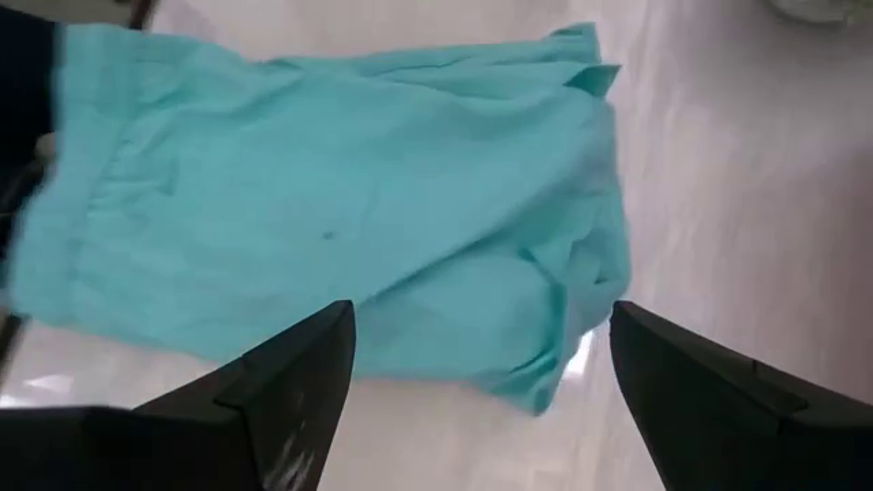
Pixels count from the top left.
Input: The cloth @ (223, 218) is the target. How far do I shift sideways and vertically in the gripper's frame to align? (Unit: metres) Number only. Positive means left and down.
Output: +0.187, +0.048
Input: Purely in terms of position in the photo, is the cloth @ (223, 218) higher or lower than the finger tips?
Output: higher
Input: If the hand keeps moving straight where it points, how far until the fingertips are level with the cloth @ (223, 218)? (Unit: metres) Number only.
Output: 0.245
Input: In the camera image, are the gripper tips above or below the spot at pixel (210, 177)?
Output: below
